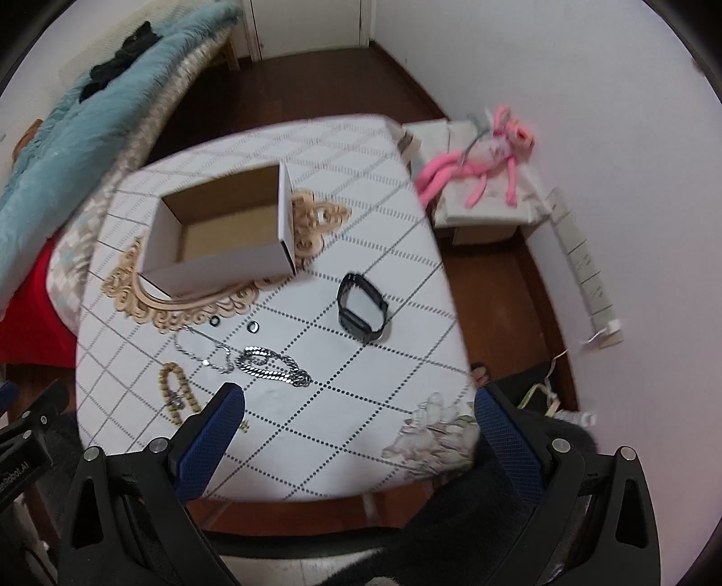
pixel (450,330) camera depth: 294 millimeters.
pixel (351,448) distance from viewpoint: 251 millimeters.
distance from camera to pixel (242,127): 1064 millimeters.
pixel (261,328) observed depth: 290 millimeters.
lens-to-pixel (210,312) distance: 294 millimeters.
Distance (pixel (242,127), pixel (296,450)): 1394 millimeters.
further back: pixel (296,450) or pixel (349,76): Pixel (349,76).
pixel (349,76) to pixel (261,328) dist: 1708 millimeters.
